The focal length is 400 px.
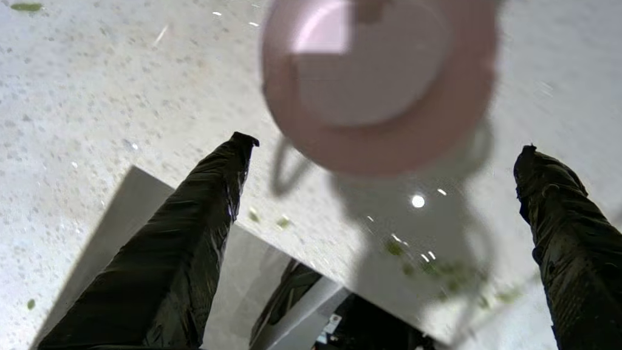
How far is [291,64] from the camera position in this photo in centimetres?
23.3

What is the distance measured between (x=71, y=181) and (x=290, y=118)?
141mm

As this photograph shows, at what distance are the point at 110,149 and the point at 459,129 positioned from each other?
21.5 cm

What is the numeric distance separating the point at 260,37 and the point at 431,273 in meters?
0.197

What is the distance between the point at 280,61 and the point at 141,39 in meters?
0.076

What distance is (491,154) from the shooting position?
0.257 m

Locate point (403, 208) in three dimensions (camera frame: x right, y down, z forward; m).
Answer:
(0.062, 0.023, 0.267)

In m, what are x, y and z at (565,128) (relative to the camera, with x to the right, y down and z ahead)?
(0.169, -0.031, 0.253)

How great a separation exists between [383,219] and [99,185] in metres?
0.182

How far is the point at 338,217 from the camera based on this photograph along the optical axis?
26.7 centimetres

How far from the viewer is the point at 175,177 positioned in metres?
0.255

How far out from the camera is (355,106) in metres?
0.243

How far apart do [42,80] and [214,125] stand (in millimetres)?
95

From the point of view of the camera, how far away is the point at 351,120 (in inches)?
9.67

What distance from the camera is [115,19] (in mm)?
223

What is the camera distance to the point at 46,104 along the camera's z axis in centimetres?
23.8

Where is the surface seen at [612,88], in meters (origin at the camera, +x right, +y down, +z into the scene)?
(0.196, -0.056, 0.246)

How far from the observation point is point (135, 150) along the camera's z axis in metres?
0.248
